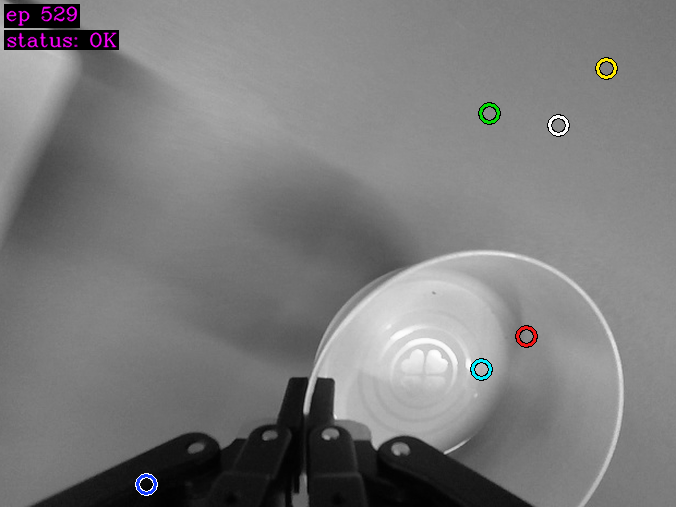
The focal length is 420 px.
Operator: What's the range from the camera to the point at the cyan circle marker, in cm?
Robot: 19.3
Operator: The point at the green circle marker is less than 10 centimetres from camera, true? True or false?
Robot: False
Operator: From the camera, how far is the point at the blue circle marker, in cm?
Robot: 9.4
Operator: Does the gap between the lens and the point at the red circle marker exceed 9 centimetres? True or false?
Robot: True
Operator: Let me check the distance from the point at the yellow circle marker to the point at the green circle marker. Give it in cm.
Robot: 7.1
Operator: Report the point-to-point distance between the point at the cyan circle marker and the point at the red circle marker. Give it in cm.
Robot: 2.7
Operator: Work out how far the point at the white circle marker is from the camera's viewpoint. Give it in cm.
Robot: 24.2
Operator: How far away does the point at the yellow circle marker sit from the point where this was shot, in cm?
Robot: 23.7
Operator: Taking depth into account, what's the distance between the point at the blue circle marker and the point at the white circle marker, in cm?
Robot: 25.8
